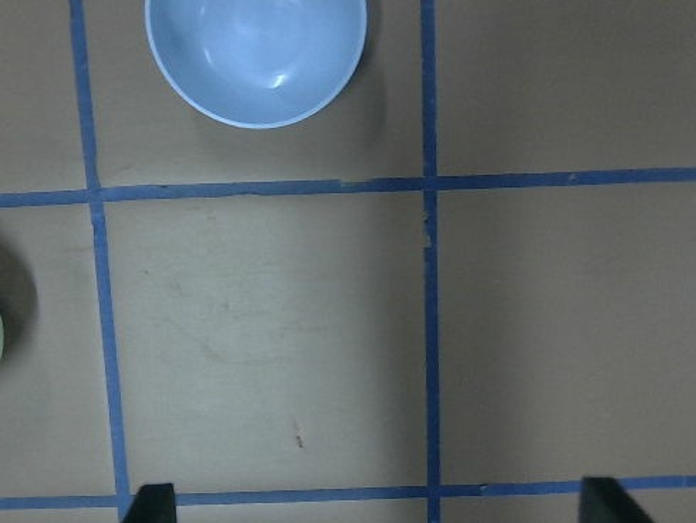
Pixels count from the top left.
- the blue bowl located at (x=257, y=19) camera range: 443mm
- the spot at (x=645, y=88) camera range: 474mm
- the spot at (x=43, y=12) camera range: 447mm
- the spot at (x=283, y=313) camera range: 491mm
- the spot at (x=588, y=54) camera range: 468mm
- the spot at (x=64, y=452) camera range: 502mm
